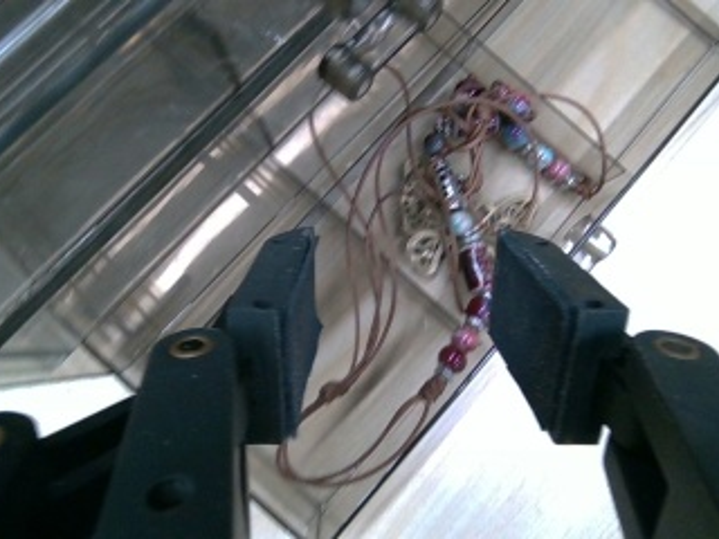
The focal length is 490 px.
* **sensor-to-spot at [57, 346] distance:** 4.5 inches
* **depth at the spot at [394, 501]:** 6.2 inches
* **the spot at [475, 176] distance from viewpoint:** 6.5 inches
* **estimated depth of the spot at [446, 66]:** 6.9 inches
